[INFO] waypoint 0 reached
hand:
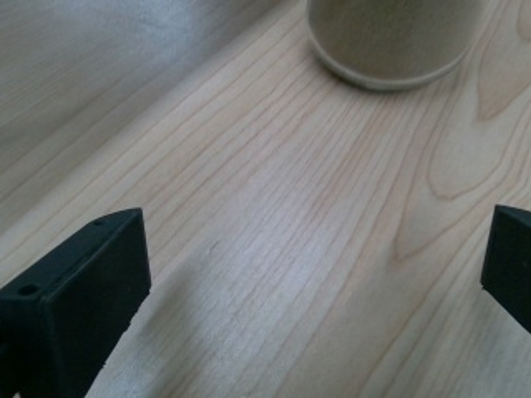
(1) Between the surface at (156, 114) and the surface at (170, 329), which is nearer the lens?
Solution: The surface at (170, 329).
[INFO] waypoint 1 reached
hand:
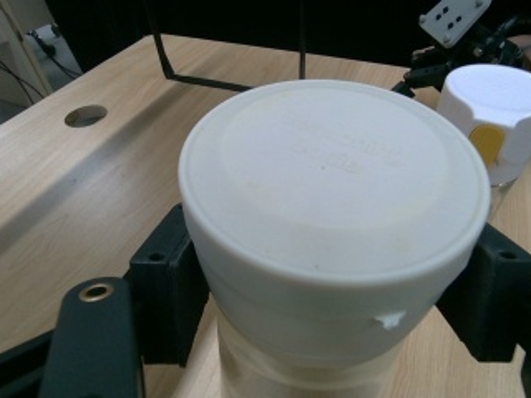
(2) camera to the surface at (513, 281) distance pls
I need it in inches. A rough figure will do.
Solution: 3 inches.
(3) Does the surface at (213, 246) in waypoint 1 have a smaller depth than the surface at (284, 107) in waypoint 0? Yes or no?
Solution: Yes.
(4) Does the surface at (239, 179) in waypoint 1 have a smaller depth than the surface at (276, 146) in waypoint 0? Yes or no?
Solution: Yes.
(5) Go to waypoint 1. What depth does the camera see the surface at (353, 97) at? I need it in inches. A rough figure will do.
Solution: 3 inches.
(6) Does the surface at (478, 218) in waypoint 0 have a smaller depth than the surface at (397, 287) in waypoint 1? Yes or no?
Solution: No.
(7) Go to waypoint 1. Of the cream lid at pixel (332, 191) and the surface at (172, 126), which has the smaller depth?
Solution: The cream lid at pixel (332, 191).
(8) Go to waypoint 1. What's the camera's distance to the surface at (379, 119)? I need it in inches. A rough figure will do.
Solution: 3 inches.
